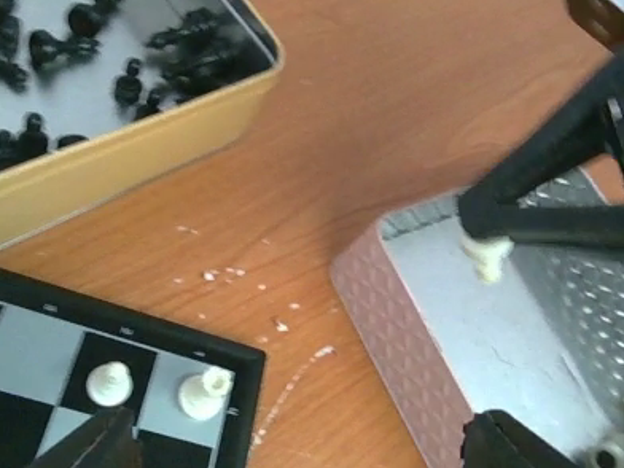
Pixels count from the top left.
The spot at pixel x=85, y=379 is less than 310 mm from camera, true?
yes

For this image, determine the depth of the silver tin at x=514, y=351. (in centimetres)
Roughly 35.7 cm from the viewpoint.

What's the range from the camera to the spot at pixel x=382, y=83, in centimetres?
Roughly 41.9 cm.

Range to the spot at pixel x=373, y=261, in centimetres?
29.7 cm or so.

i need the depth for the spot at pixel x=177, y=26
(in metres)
It's roughly 0.360 m from the lens.

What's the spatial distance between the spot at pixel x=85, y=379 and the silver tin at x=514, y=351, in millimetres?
It's about 234 mm.

